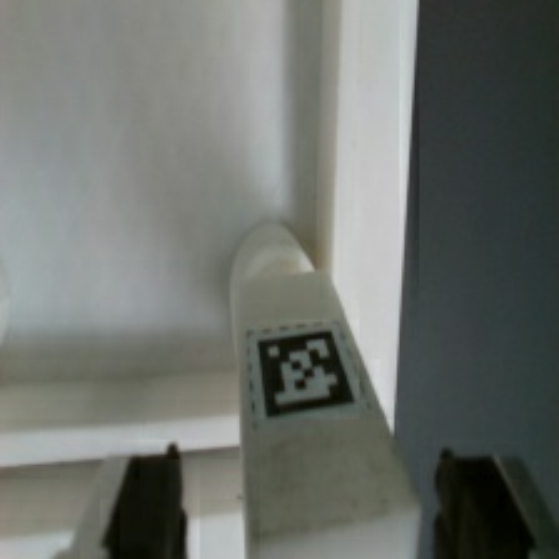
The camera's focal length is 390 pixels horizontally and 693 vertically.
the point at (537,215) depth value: 19 centimeters
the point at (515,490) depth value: 7 centimeters
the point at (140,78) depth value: 15 centimeters
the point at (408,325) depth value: 18 centimeters
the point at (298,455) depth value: 8 centimeters
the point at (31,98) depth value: 14 centimeters
